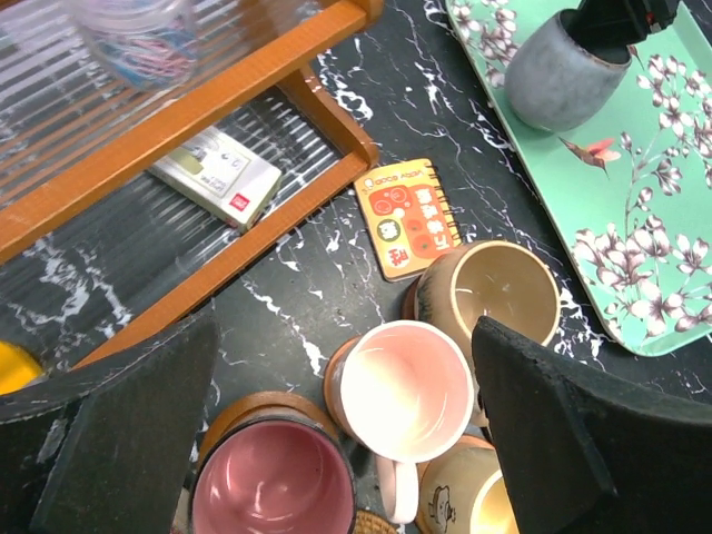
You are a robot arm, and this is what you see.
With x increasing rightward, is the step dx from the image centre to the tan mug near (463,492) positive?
yes
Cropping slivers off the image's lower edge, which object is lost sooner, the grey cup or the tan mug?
the tan mug
